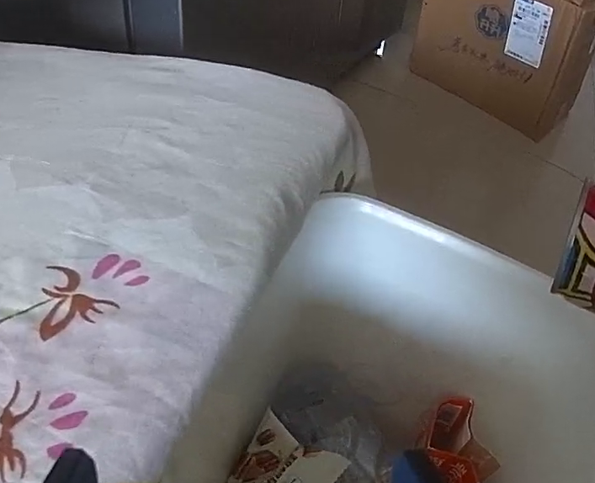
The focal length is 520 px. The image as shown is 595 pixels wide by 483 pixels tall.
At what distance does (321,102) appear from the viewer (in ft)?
1.032

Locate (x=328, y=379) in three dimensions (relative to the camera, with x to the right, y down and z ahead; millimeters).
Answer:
(28, 119, 439)

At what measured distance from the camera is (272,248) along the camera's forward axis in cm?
22.2

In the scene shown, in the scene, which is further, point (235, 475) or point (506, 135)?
point (506, 135)

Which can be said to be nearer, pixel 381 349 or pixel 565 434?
pixel 565 434

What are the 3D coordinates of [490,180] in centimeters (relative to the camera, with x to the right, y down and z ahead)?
(32.4, -11.0, 83.1)

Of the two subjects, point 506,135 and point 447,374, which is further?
point 506,135

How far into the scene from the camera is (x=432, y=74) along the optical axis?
1.050 m

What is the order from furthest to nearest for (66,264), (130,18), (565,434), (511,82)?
(511,82)
(130,18)
(565,434)
(66,264)

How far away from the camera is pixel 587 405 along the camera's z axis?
267 millimetres

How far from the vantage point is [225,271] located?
20.6cm

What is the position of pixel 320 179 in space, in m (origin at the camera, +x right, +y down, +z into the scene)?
(0.012, -0.033, 0.273)

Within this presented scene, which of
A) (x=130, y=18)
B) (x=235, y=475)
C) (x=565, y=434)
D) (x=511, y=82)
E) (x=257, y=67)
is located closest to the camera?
(x=565, y=434)

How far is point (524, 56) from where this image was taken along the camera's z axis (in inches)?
34.96

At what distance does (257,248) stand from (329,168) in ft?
0.284

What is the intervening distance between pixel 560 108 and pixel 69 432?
1.121 meters

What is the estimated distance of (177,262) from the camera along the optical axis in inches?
8.16

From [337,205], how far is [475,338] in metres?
0.133

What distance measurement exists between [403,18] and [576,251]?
1.213m

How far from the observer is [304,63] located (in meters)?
0.761

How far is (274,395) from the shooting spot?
41.9 cm

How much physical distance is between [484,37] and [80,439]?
1.011 meters

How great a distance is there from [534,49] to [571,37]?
0.082 metres
